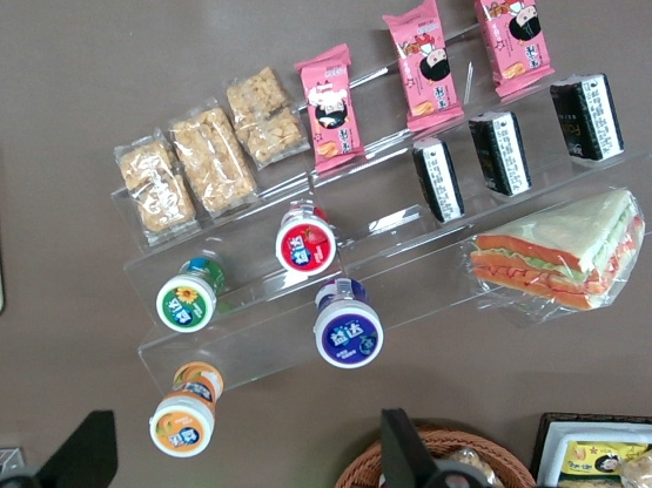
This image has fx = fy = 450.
How far do the fingertips need to slide left or right to match up with the green gum seen at <186, 303>? Answer in a sentence.
It comes to 3.2 inches left.

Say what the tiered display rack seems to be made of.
Clear plastic or acrylic

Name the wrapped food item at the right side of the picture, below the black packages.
A sandwich

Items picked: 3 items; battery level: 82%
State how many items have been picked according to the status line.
3 items

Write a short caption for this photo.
Snacks and small tubs on a clear tiered rack

